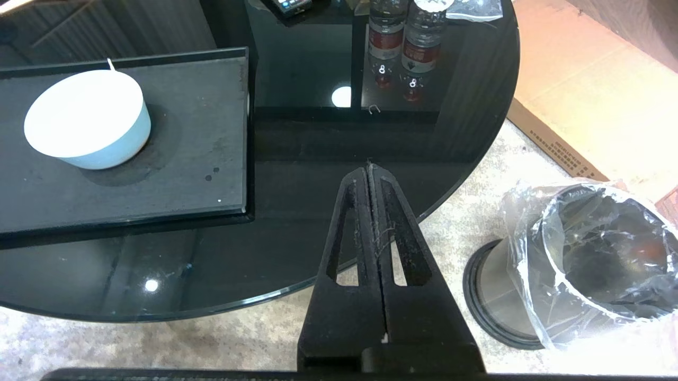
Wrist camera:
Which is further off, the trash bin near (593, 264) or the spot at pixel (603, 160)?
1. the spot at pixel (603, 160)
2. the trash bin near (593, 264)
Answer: 1.
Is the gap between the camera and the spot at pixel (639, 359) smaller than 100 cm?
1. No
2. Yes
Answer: 2.
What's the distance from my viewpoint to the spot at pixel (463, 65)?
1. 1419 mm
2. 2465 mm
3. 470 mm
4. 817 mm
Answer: 3.
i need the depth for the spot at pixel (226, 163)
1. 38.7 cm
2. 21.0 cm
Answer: 1.
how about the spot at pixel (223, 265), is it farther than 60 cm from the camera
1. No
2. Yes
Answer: 1.
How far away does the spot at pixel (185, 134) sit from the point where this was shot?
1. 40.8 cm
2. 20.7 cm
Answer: 1.
